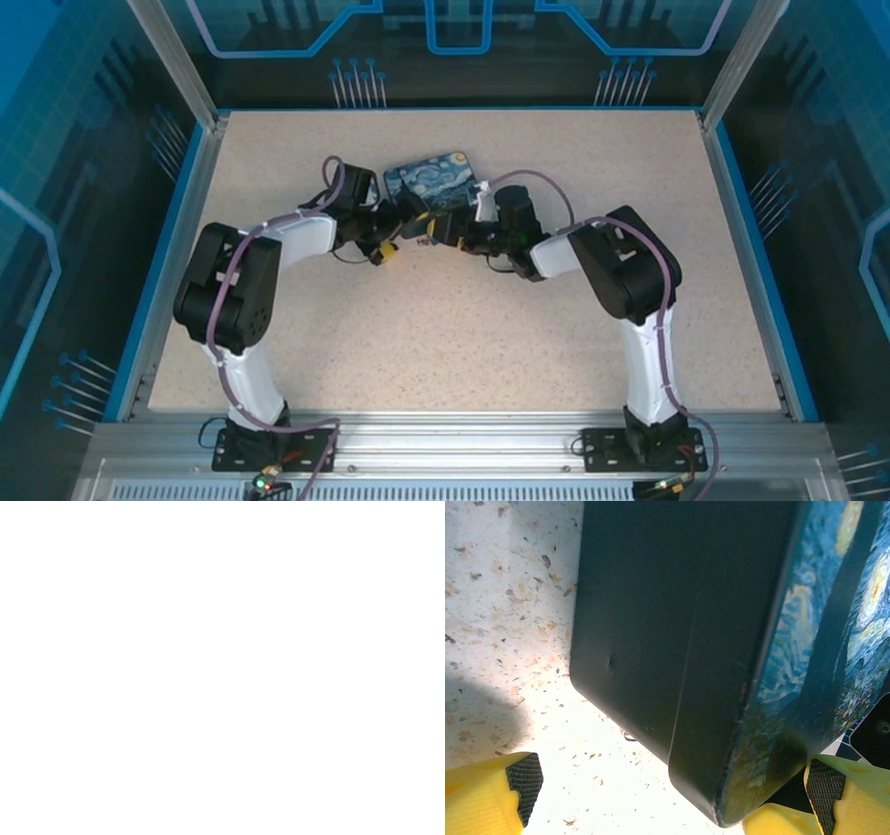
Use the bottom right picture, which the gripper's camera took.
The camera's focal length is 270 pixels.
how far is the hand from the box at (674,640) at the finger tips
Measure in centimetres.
About 5.1 centimetres from the box at (674,640).
